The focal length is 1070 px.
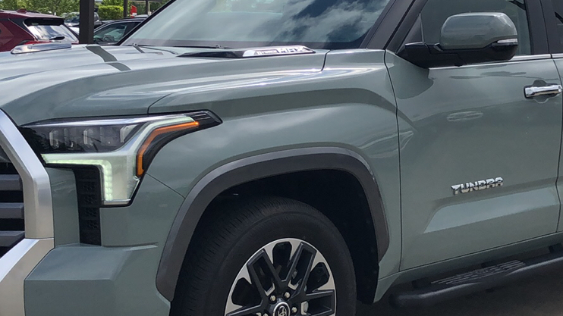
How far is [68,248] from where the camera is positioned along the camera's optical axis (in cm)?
350

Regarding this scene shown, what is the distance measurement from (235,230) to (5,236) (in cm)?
77

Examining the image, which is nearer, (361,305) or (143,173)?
(143,173)

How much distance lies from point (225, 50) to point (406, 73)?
0.74 m

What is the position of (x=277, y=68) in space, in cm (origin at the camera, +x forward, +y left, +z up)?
(407, 1, 34)

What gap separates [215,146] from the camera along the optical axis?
367cm

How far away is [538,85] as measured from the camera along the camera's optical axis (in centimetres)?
483

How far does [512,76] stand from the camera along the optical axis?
4734 mm

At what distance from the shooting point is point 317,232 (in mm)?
4011

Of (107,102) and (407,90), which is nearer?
(107,102)

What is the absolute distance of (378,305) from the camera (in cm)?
580

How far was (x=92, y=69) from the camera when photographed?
3886 millimetres

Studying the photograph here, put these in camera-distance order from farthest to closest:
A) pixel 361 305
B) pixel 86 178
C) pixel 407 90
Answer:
pixel 361 305 > pixel 407 90 > pixel 86 178

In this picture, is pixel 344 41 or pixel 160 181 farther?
pixel 344 41

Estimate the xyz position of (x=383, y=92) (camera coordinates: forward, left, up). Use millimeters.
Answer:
(4217, -405, 262)

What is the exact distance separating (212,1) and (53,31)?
12.9 metres

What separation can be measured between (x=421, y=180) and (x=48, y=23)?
14.1 m

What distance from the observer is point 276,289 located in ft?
12.9

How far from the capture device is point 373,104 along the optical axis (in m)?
4.18

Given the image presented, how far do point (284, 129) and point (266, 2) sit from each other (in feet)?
4.05

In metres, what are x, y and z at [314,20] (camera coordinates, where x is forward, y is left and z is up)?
(4.66, -0.14, 0.60)

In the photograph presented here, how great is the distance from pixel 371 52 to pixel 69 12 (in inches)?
2354

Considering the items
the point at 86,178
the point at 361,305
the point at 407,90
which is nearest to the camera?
the point at 86,178
